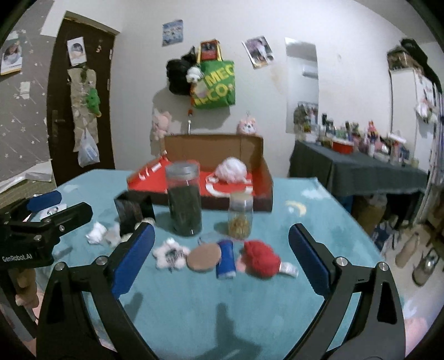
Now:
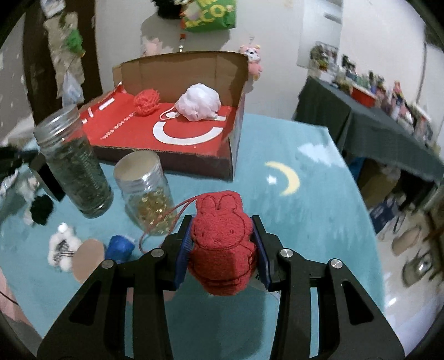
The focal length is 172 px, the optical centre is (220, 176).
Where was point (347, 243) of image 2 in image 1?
[341, 229]
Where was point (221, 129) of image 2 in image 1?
[251, 188]
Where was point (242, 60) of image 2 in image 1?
[258, 140]
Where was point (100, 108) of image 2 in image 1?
[153, 170]
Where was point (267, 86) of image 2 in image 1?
hidden
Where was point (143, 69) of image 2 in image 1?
[185, 143]
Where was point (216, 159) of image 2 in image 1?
[265, 200]
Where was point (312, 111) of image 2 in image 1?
[303, 171]
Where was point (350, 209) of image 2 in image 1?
[339, 216]
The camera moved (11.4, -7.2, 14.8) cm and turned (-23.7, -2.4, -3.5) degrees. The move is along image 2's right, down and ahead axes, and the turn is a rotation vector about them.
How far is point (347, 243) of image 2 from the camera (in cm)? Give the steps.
In image 1: (341, 229)
Lens distortion: too large to triangulate
Estimated depth ≈ 14.9 cm
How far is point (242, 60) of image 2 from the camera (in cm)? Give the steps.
In image 1: (258, 140)
Lens distortion: too large to triangulate
Estimated depth ≈ 31.0 cm
